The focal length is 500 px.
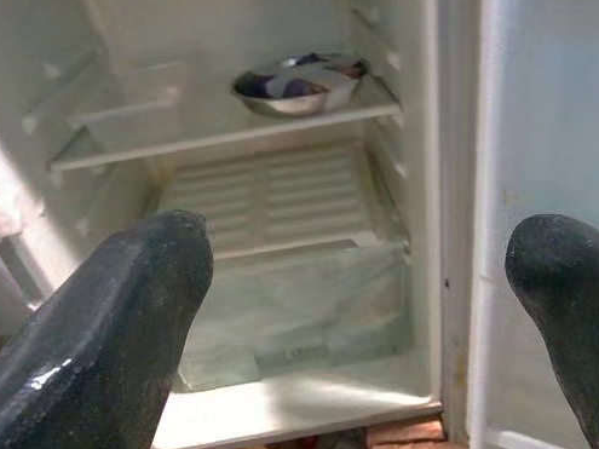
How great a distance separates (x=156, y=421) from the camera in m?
0.08

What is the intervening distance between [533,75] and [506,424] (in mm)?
348

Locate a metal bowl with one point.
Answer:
(299, 85)

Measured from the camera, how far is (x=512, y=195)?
325mm

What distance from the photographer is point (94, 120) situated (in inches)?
19.92

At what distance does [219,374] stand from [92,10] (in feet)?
1.74

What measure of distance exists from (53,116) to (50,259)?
15.8cm

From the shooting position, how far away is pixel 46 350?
6.1cm

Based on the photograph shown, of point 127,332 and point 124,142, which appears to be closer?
point 127,332

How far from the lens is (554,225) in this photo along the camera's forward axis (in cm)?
8.6

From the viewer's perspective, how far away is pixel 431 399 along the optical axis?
65.1 cm

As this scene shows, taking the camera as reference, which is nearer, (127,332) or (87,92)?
(127,332)

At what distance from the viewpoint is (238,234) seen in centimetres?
63.4

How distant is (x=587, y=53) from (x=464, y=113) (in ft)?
0.30

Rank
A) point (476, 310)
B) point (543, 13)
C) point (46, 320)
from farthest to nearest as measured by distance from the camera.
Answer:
point (476, 310), point (543, 13), point (46, 320)

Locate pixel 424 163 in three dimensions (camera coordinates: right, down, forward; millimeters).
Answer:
(114, -56, 443)

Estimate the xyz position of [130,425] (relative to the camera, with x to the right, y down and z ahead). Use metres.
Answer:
(-0.024, 0.028, 0.072)

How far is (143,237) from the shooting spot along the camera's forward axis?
0.08 metres
